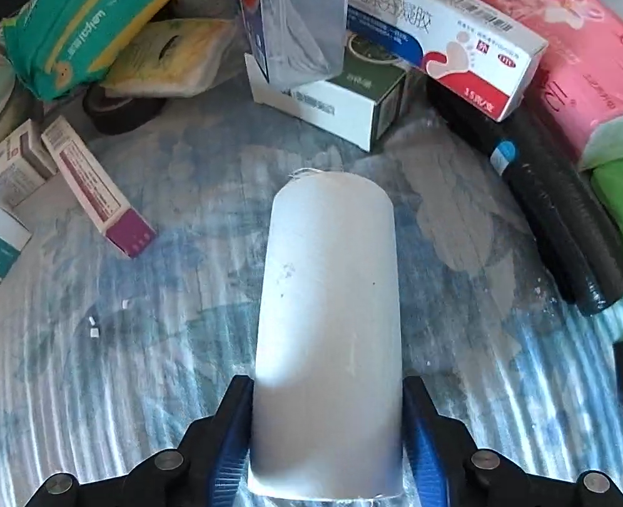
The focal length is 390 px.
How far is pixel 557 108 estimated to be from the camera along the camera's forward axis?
0.457 ft

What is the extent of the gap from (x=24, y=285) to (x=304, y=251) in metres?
0.15

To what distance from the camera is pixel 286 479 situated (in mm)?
83

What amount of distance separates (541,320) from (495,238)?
0.04 m

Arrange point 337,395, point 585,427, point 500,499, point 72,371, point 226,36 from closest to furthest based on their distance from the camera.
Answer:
point 500,499
point 337,395
point 585,427
point 72,371
point 226,36

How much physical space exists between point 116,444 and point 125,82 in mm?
177

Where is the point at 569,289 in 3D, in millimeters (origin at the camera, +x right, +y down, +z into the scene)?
(108, 13, 136)

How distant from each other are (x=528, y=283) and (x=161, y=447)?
15.7cm

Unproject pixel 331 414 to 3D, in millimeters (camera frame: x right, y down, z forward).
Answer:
(5, 39, 87)

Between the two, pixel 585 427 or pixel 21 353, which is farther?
pixel 21 353

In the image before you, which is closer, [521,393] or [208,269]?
[521,393]

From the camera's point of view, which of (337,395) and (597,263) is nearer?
(337,395)

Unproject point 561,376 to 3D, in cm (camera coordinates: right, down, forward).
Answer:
(9.8, 4.7, 12.3)

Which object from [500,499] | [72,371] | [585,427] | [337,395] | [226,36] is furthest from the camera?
[226,36]

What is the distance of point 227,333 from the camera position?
5.45 inches

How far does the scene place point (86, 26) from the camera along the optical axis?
15.7 cm

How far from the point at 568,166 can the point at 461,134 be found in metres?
0.05

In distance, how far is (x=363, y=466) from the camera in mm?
83

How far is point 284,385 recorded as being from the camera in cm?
9.4

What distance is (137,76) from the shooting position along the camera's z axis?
0.18m

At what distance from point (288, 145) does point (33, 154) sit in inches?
5.53

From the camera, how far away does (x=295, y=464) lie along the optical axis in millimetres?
84

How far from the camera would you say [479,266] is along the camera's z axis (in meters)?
0.14
